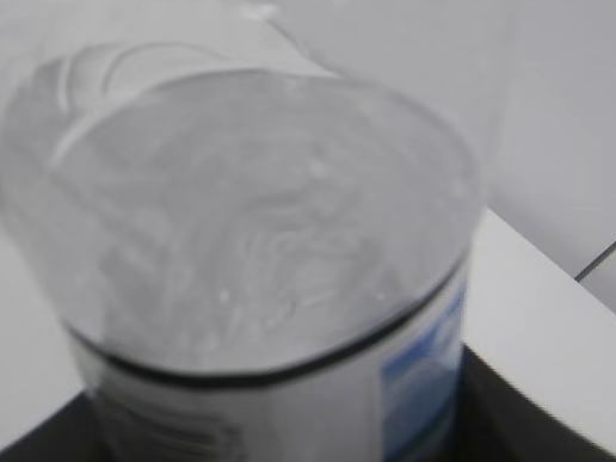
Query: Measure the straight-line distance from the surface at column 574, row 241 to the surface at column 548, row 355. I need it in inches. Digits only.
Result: 4.3
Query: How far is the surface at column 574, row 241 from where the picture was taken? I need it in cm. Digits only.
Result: 37.3
